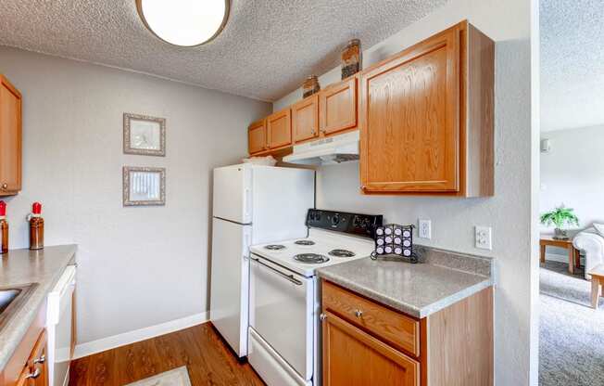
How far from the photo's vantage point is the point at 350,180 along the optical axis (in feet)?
7.16

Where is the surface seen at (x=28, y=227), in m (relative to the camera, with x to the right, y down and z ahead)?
(-1.99, 0.25, 1.93)

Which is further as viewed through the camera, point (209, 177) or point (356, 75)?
point (209, 177)

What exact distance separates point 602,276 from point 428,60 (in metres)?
3.29

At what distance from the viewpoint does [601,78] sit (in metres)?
2.59

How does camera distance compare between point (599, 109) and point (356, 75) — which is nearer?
point (356, 75)

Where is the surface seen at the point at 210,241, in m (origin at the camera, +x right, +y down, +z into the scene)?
(-0.93, 0.50, 2.71)

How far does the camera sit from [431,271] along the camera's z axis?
57.6 inches

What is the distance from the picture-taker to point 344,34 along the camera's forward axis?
5.91ft

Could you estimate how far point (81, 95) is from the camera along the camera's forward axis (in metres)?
2.13

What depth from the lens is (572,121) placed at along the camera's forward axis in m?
4.24

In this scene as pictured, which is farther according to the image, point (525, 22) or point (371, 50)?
point (371, 50)

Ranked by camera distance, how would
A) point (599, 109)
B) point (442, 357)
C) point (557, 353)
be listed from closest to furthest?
point (442, 357), point (557, 353), point (599, 109)

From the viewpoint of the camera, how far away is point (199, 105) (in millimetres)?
2666

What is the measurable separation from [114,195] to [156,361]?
1387 millimetres

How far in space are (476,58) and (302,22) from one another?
3.35ft

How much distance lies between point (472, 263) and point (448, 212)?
0.98 ft

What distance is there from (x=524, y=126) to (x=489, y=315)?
3.04 feet

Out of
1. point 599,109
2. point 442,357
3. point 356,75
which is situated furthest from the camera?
point 599,109

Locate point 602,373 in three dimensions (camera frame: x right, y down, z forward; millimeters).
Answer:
(2152, 1290, 1902)

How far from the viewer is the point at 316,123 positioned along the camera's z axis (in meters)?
2.06

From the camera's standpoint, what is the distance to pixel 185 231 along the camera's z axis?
8.48ft

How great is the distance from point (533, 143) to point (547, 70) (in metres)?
1.90
